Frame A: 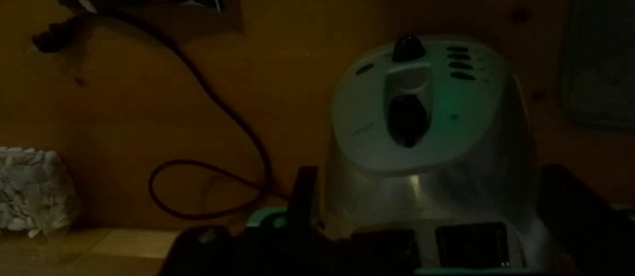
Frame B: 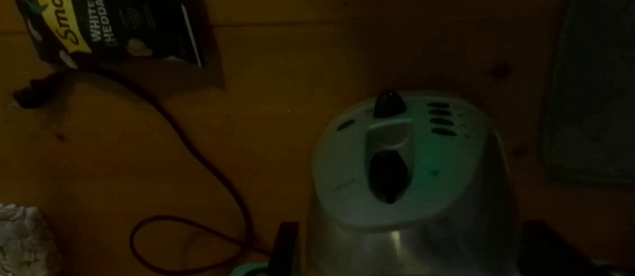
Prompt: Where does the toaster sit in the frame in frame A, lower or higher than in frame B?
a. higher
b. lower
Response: a

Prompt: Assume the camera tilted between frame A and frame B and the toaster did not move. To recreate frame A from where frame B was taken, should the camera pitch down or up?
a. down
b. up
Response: a

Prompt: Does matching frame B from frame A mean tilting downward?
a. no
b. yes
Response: a

